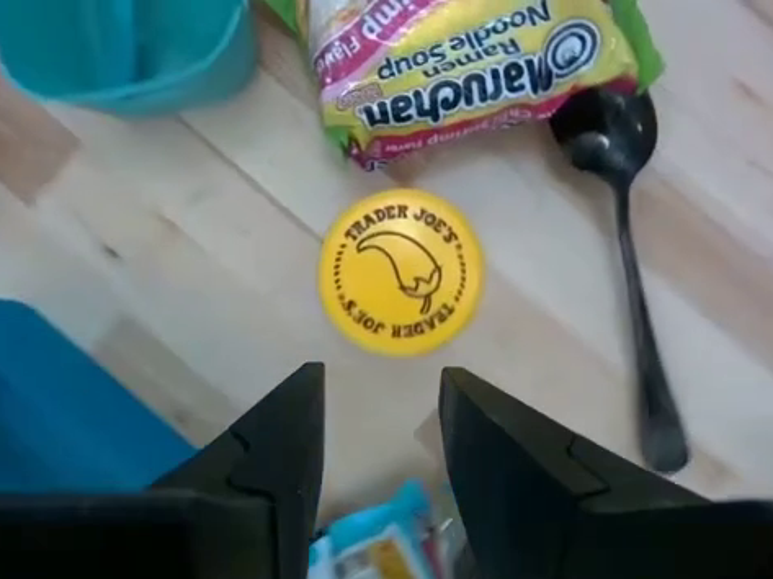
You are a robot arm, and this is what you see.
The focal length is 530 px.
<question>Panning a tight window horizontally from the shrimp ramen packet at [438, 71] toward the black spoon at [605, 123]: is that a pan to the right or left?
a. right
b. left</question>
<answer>a.</answer>
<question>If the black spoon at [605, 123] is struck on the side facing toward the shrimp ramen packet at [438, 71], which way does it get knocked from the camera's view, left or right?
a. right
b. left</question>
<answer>a.</answer>
